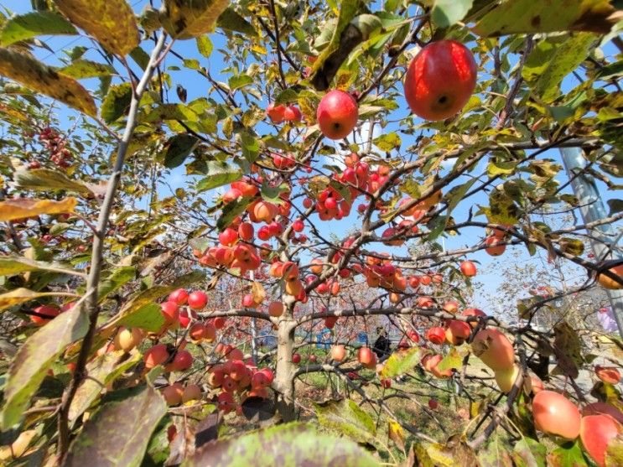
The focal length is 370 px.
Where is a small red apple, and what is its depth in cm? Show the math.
Location: (556, 414)
Edges: (534, 396), (578, 433)
Span in pixels = √((578 - 534)² + (433 - 396)²) = 57 px
True span ≈ 4.6 cm
Distance from the camera = focal length × true span / span in pixels = 370 × 4.6 / 57 = 29.9 cm
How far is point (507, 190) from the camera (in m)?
0.398
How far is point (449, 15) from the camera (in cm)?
17.0
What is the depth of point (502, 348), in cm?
35.1
